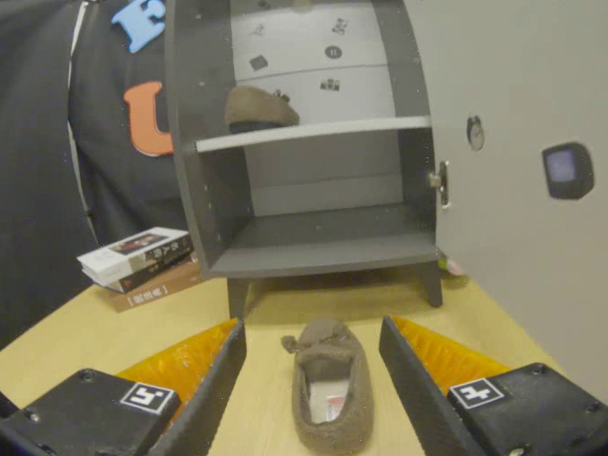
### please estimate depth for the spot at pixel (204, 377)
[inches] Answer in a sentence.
The distance between the lens and the spot at pixel (204, 377) is 3.4 inches.

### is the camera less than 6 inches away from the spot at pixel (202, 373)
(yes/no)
Yes.

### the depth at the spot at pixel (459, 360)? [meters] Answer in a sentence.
Relative to the camera, the spot at pixel (459, 360) sits at a depth of 0.083 meters.

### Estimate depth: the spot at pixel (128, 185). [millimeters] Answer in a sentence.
From the lens, the spot at pixel (128, 185) is about 663 millimeters away.

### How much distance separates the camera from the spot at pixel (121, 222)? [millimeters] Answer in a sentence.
The spot at pixel (121, 222) is at a depth of 706 millimeters.

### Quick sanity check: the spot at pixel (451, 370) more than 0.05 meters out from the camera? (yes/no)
Yes.

